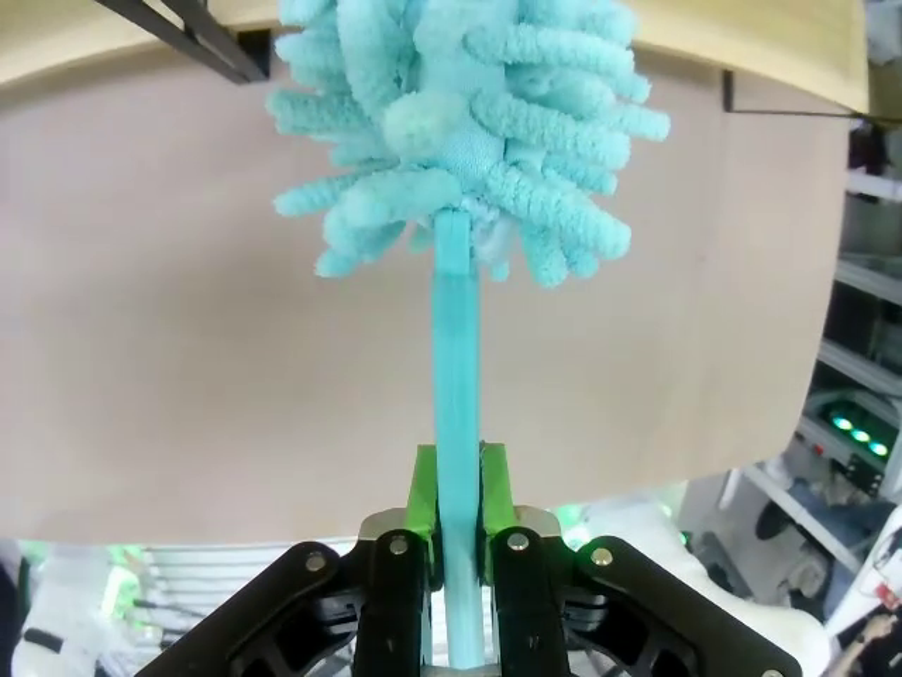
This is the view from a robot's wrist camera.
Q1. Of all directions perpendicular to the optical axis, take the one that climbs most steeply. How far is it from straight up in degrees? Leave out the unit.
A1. 66

